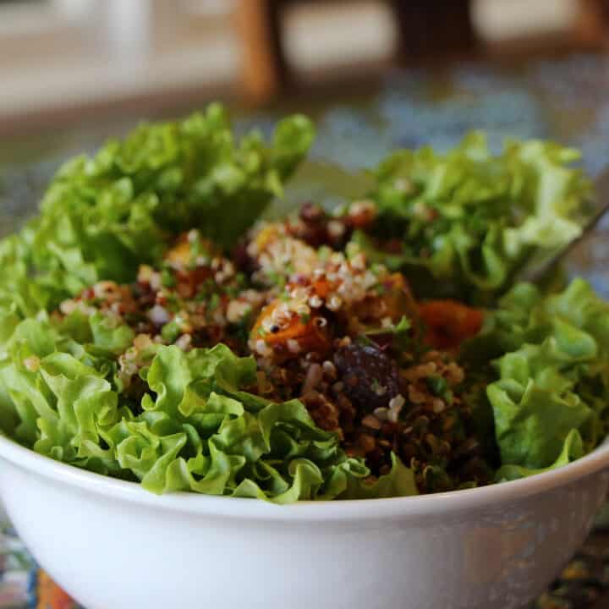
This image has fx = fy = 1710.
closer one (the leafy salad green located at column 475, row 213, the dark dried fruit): The dark dried fruit.
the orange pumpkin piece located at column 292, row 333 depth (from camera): 467 millimeters.
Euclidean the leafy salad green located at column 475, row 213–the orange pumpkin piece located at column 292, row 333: 142 millimeters.
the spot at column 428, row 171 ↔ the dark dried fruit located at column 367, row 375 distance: 167 millimeters.
